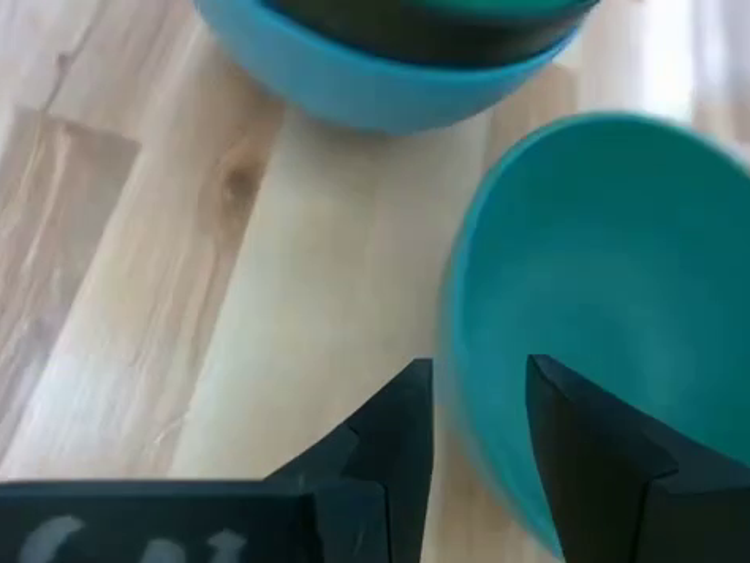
gripper centering move for the black bowl at pixel (442, 37): left: 0.8 centimetres; up: 6.9 centimetres
left-right and up-down from the gripper's centerline to the blue bowl at pixel (364, 92): left: 2.7 centimetres; up: 5.8 centimetres
the teal bowl at pixel (638, 269) separation from fingertips: 13.3 centimetres
